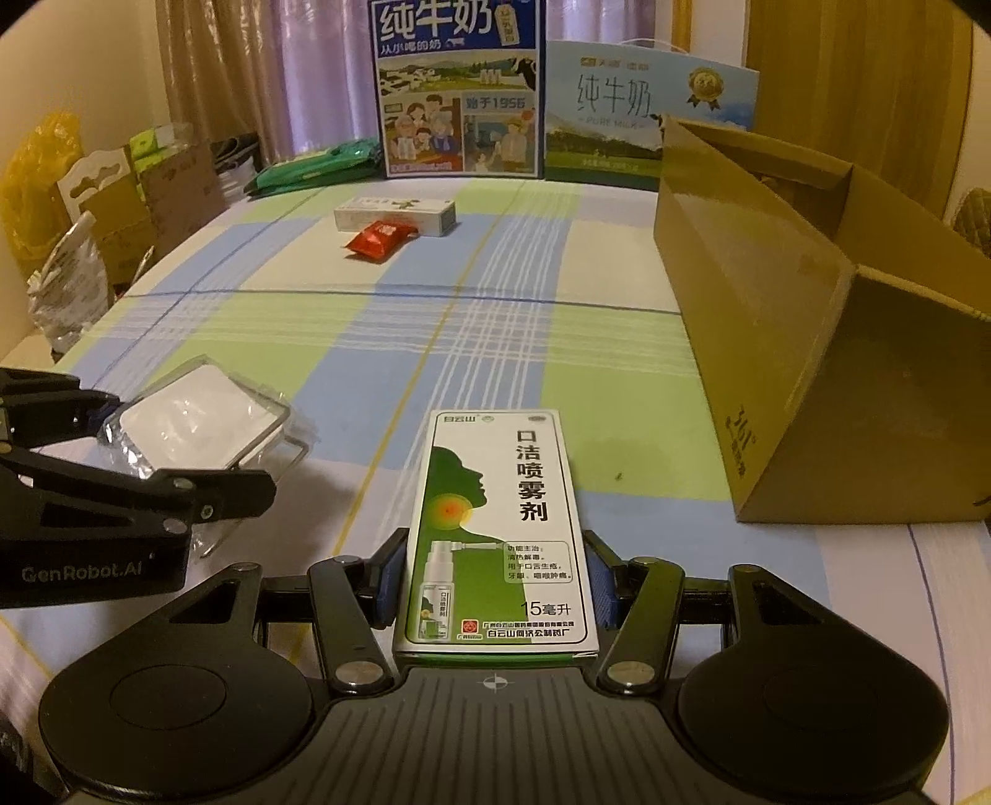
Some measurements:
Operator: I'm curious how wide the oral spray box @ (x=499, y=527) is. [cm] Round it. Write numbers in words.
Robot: five centimetres
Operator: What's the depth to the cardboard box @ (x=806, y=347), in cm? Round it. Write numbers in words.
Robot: thirteen centimetres
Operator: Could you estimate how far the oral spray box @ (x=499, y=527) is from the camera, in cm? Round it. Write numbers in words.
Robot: twelve centimetres
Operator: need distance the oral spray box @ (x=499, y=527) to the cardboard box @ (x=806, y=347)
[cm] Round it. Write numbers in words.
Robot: twelve centimetres
